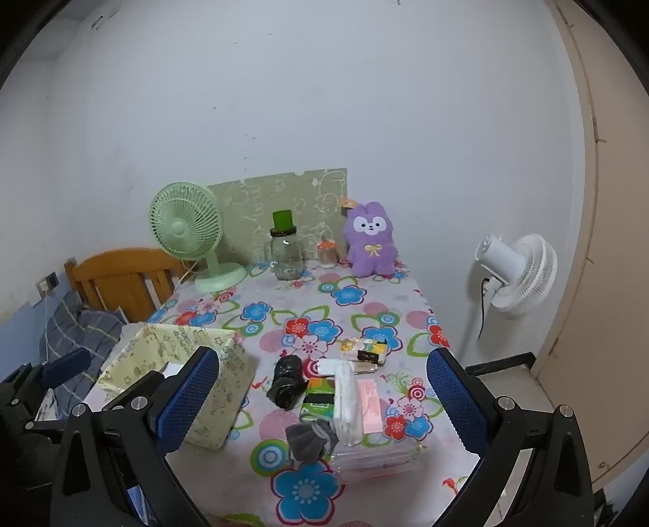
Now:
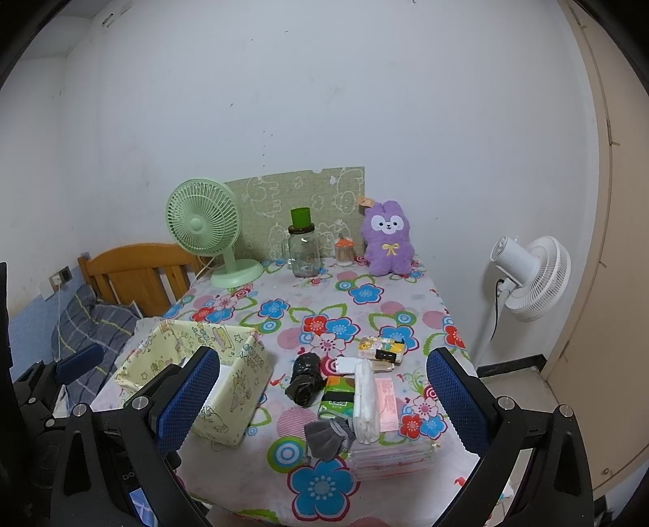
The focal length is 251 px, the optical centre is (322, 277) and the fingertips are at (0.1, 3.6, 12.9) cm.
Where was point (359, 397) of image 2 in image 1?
[339, 398]
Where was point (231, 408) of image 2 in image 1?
[211, 411]
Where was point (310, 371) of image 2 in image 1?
[291, 373]
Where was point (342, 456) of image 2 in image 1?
[326, 459]
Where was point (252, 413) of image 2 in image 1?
[234, 416]
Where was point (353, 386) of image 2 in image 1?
[333, 388]
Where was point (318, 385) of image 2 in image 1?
[300, 387]
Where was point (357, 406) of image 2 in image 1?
[338, 408]
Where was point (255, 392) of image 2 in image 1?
[237, 395]
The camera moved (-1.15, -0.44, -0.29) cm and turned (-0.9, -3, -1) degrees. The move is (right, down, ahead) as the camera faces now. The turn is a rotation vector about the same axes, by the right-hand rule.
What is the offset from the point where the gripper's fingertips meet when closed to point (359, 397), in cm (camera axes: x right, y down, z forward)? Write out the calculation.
Match in image 1: (339, 398)
Lens distortion: small
With the camera's turn undone = (339, 398) rotated by (0.9, 3, 1) degrees = (350, 394)
Shift in x = 350 - 359 = -9 px, too small to triangulate
Depth by eye ≈ 25.4 cm
Right of the camera ≈ 4.1 cm
Down from the camera ≈ 13.3 cm
From the fingertips = (right, down, depth) - fingertips = (4.1, 13.3, 25.4) - (0.1, 3.6, 12.9) = (4.0, 9.7, 12.5) cm
Between the fingers? no
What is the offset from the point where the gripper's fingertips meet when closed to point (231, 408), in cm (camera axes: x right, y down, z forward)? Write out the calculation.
Match in image 1: (211, 411)
Lens distortion: too large to triangulate
Depth by eye ≈ 26.2 cm
Right of the camera ≈ -11.2 cm
Down from the camera ≈ 16.0 cm
From the fingertips = (right, down, depth) - fingertips = (-11.2, 16.0, 26.2) - (0.1, 3.6, 12.9) = (-11.3, 12.4, 13.3) cm
Between the fingers? no
